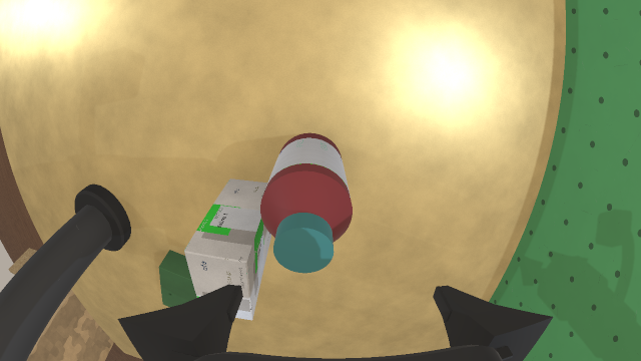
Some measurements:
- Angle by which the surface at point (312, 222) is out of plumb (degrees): 0
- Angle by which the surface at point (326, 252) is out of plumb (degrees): 90
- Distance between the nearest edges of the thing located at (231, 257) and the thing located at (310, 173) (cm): 1
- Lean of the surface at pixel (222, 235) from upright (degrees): 0
